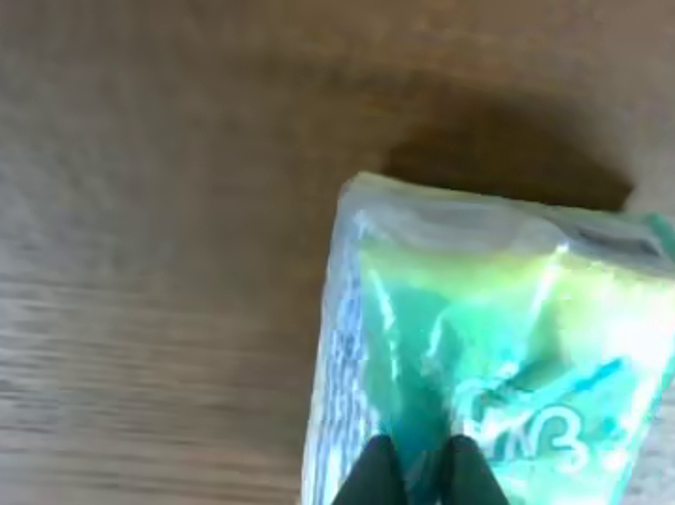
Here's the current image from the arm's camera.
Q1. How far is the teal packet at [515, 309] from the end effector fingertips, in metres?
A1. around 0.031 m

